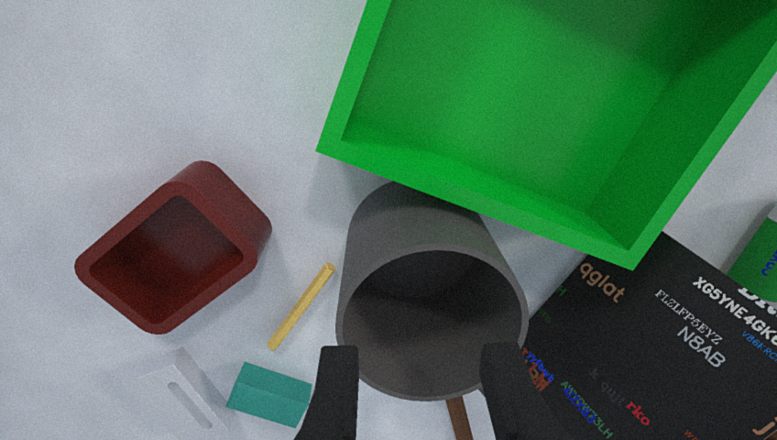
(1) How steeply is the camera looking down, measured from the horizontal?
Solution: 66°
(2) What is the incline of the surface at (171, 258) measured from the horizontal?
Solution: 0°
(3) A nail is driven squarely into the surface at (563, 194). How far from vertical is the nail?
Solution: 0°
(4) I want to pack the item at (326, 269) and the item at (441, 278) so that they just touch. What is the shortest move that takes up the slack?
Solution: 1 centimeter
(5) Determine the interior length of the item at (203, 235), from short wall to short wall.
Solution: 6 centimeters
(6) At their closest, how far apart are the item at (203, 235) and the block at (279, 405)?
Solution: 5 centimeters
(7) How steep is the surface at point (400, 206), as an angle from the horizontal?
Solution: 90°
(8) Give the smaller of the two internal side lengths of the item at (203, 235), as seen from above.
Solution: 4 centimeters
